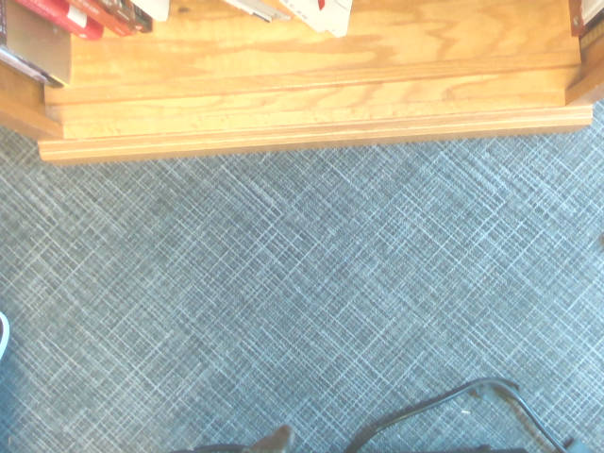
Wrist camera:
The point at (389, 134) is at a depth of 14 inches.
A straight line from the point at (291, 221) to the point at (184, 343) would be 4 inches long.
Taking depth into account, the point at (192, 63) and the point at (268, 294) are 6 inches apart.
